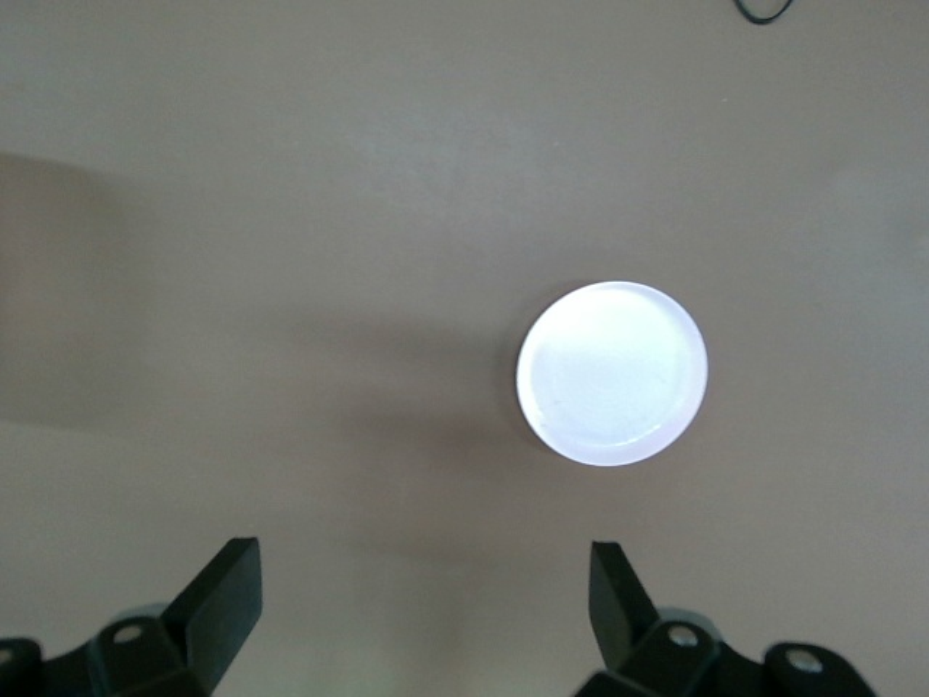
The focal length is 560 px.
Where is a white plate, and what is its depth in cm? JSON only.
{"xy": [611, 372], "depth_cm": 56.0}
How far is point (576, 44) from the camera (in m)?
0.507
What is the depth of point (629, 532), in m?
0.601
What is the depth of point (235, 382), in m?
0.561
